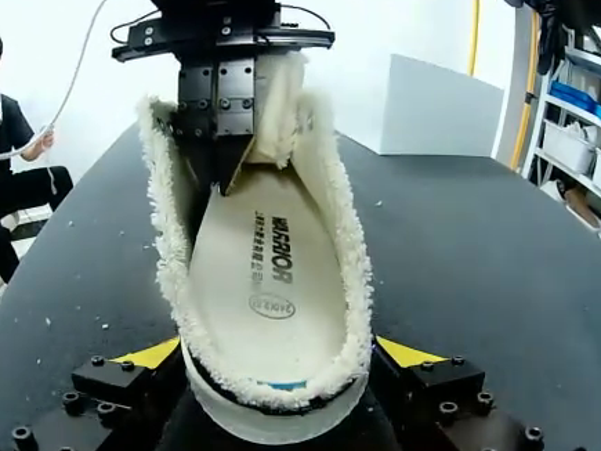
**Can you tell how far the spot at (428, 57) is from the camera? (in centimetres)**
140.9 centimetres

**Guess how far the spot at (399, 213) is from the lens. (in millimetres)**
245 millimetres

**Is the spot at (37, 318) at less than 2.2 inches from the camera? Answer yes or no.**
no

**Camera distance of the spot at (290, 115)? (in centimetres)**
16.5 centimetres

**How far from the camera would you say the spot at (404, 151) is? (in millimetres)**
395 millimetres

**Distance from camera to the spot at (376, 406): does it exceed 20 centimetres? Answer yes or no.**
no

